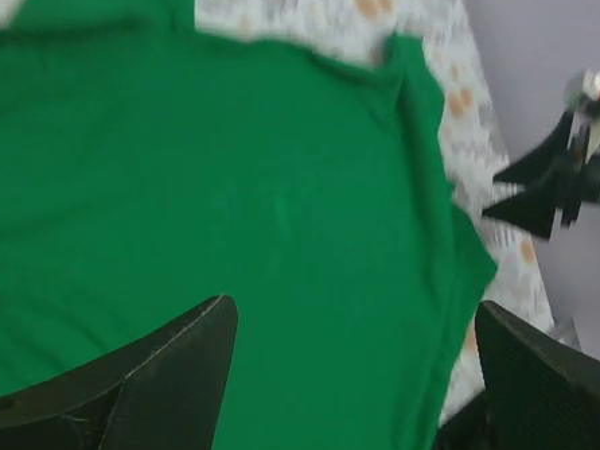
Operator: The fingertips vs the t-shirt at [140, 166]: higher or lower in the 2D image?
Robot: lower
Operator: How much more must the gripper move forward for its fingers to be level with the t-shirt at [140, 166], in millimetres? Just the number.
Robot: 197
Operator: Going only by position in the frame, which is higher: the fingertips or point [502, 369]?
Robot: the fingertips
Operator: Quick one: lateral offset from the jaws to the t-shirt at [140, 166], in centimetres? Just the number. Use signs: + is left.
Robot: +15
